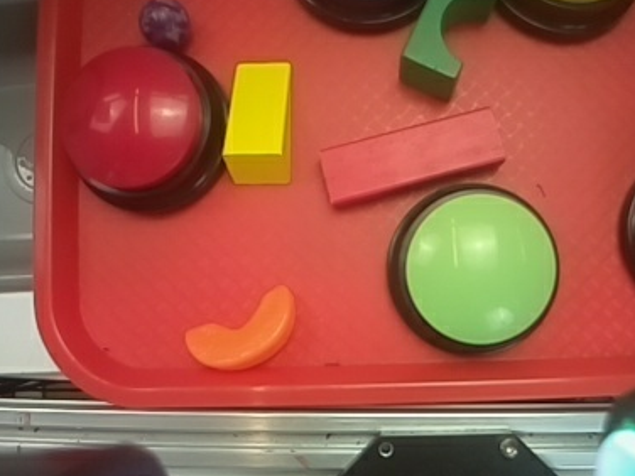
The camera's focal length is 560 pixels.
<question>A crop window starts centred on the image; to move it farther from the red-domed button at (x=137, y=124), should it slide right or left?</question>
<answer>right</answer>
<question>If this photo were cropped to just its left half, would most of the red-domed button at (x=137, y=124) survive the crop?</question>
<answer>yes</answer>
